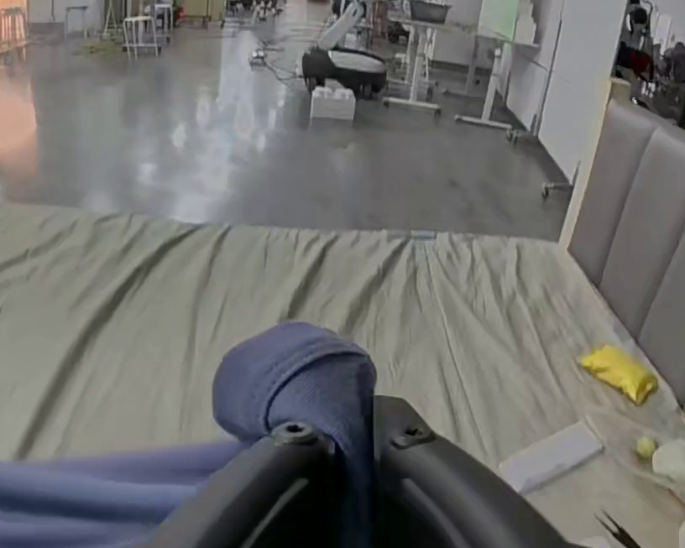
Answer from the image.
> At what distance from the camera does point x=90, y=197 appear in meters? Format: JSON
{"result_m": 2.05}
> What's the straight distance from point x=86, y=53 over to point x=90, y=197 in meters? Format: JSON
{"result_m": 3.84}
> Is point x=86, y=24 farther from the camera than point x=86, y=53, or is it the other way around? Format: JSON
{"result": "point x=86, y=24"}
> closest to cam between point x=154, y=33 and point x=599, y=426? Format: JSON
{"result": "point x=599, y=426"}
> Say whether point x=564, y=367 sits closer to the lens than point x=475, y=106 does. Format: JSON
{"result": true}
